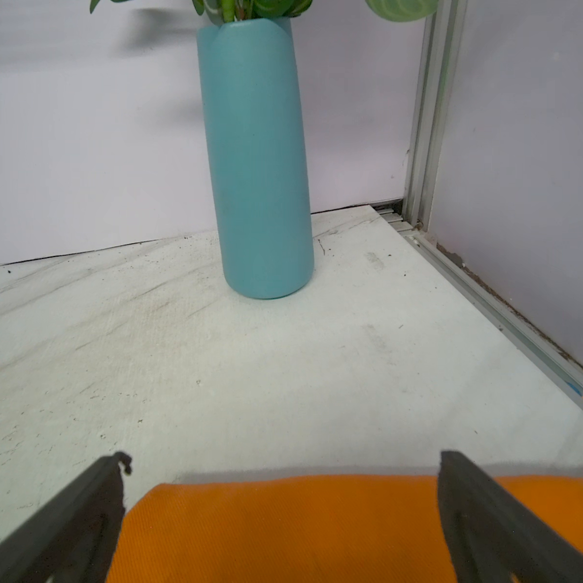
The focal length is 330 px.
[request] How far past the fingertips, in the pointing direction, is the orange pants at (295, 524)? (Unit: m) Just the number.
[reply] 0.030
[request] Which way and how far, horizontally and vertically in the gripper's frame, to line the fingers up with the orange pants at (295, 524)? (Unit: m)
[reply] right: 0.008 and down: 0.075
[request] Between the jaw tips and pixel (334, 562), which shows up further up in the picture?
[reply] the jaw tips
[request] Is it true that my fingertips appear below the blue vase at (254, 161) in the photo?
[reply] yes
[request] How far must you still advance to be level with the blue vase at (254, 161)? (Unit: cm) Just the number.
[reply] 23.5
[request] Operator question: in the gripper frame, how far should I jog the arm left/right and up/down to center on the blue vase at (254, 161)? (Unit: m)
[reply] left: 0.022 and up: 0.054
